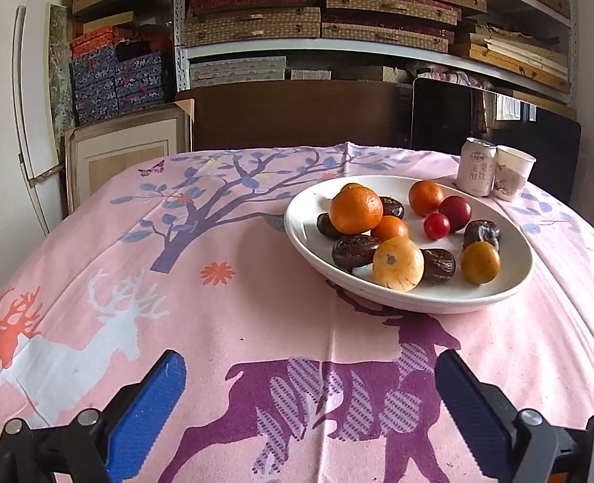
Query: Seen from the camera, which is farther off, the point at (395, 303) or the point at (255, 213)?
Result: The point at (255, 213).
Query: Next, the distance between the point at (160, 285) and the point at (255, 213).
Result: 15.5 cm.
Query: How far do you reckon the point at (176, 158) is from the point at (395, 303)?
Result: 55.1 cm.
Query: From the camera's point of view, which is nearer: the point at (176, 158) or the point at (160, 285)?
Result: The point at (160, 285).
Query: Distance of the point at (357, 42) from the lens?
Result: 100.9 cm.
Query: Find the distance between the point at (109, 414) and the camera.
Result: 6.3 cm.
